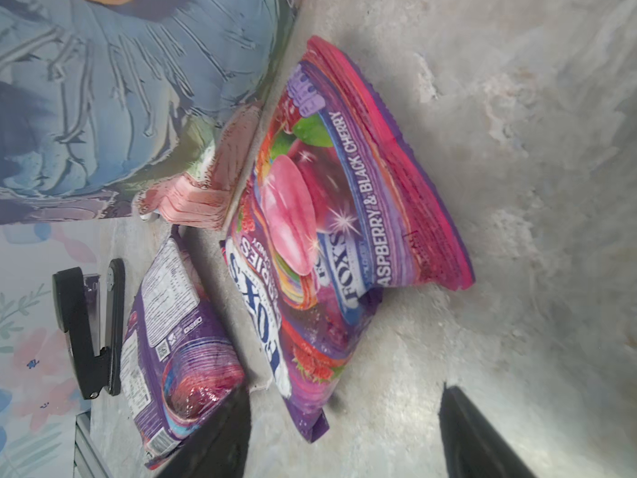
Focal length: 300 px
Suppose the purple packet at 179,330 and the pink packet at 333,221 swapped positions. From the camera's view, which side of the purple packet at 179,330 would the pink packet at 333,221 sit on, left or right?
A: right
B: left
B
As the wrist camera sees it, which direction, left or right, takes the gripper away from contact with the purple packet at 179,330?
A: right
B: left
A
